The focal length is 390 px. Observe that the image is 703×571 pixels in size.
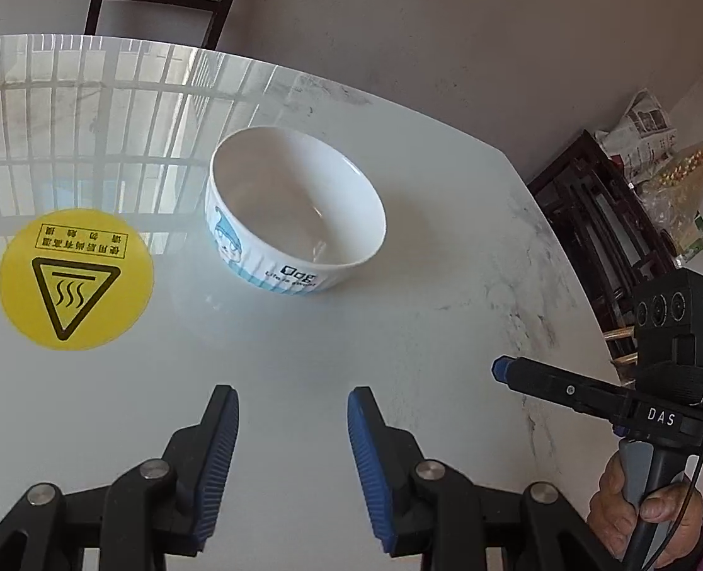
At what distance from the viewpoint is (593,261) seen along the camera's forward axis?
166.4cm

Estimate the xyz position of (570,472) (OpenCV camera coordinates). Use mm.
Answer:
(241, 192, 328)

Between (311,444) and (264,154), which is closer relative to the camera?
(311,444)

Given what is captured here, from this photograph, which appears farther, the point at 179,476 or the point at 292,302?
the point at 292,302

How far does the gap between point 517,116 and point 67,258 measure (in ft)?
6.043

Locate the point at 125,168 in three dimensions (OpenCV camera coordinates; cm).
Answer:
(-16.0, -8.7, 23.5)

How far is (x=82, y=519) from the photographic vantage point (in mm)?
52

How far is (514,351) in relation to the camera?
367mm

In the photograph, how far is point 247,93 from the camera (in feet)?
1.189

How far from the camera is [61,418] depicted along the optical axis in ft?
0.459

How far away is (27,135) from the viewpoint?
7.87 inches

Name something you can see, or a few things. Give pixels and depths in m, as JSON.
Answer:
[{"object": "white bowl", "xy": [297, 210], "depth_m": 0.289}, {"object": "round yellow hot-surface sticker", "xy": [75, 281], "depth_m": 0.178}, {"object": "white marble table", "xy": [298, 349], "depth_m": 0.237}]

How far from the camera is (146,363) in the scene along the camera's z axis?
18.0 cm

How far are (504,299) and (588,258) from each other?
1.656 m

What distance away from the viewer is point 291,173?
0.872ft

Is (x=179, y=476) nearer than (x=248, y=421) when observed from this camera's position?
Yes

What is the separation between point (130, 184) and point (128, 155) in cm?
3.1

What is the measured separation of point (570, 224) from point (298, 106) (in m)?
2.193
